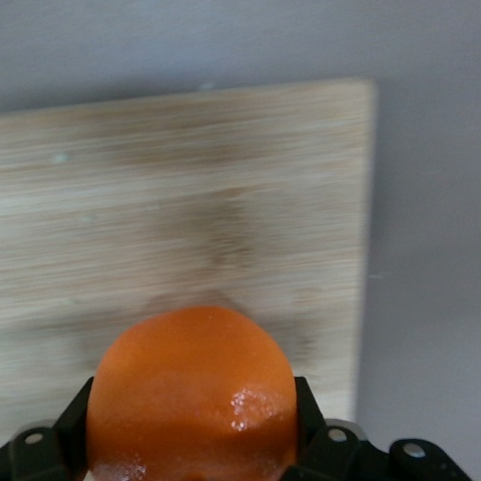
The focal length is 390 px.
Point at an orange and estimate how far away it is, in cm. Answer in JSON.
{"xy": [192, 398], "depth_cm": 11.3}
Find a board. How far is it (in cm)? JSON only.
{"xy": [56, 225], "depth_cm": 14.8}
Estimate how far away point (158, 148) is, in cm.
14.0
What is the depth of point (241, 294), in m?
0.170
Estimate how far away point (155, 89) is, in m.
0.144
